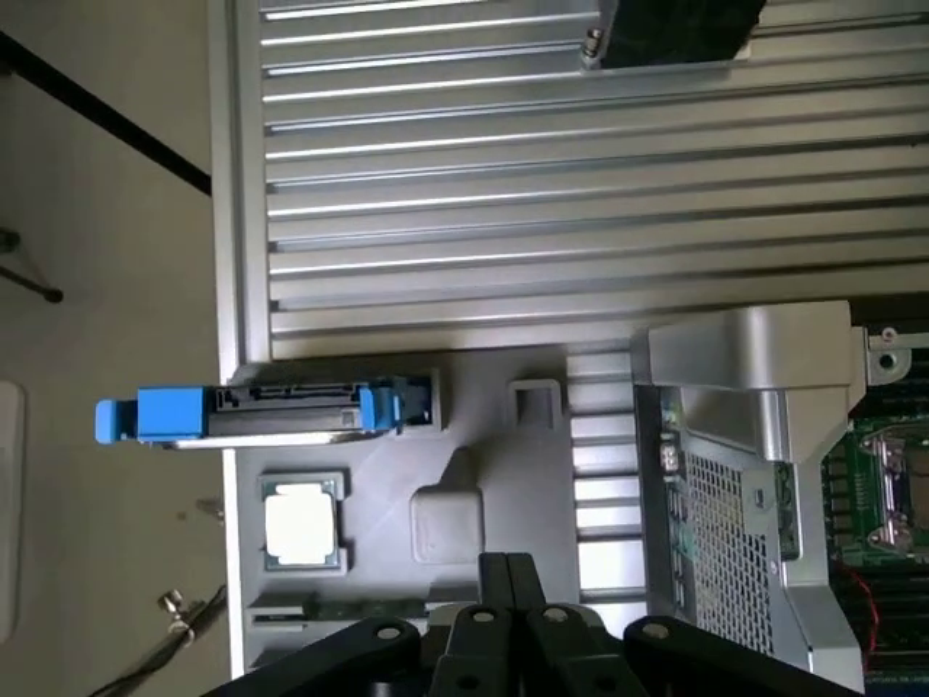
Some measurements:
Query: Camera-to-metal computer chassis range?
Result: ~23 cm
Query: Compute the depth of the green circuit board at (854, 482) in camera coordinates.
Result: ~34 cm
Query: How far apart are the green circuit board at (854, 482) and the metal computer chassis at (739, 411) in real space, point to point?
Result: ~17 cm
